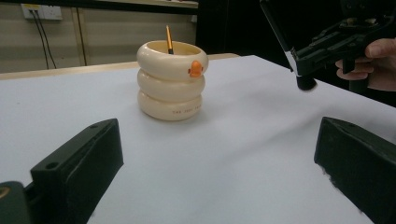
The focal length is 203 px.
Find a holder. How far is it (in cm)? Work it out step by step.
Position in the image: (170, 84)
Opposite edges: (138, 72), (205, 83)
Size in pixels = sqrt((205 - 138)**2 + (83 - 72)**2) = 68 px
Actual size ~ 9.6 cm
Distance = focal length * actual size / size in pixels = 203 * 9.6 / 68 = 28.7 cm
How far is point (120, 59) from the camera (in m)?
1.558
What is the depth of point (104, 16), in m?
1.346
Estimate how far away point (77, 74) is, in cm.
40.1
